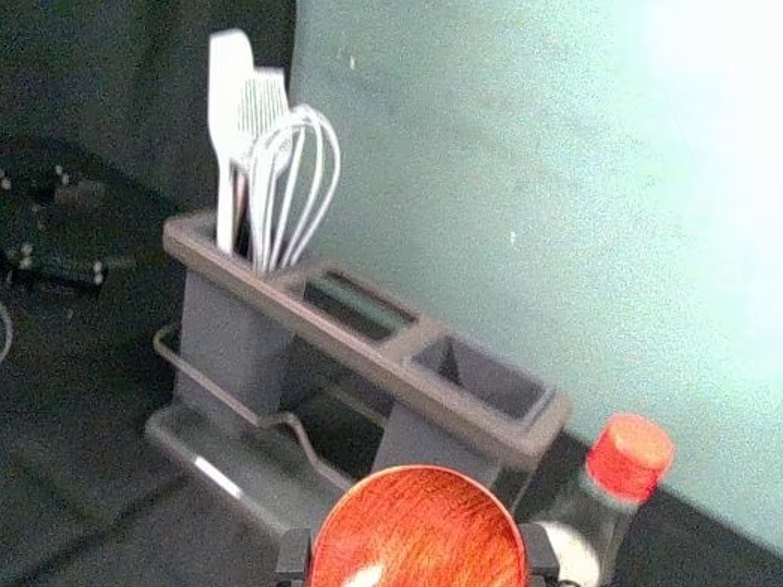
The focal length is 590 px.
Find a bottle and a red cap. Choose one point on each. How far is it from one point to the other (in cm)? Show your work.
Bottle: pixel (589, 517), depth ≈ 26.7 cm
Red cap: pixel (632, 454), depth ≈ 24.6 cm
Gap in the image plane ≈ 3.5 cm
Depth gap = 26.7 - 24.6 = 2.1 cm
Total distance = √(gap in the image plane² + depth gap²) = √(3.5² + 2.1²) = 4.1 cm
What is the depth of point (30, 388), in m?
0.42
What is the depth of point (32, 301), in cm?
49.6
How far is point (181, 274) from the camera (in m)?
0.60
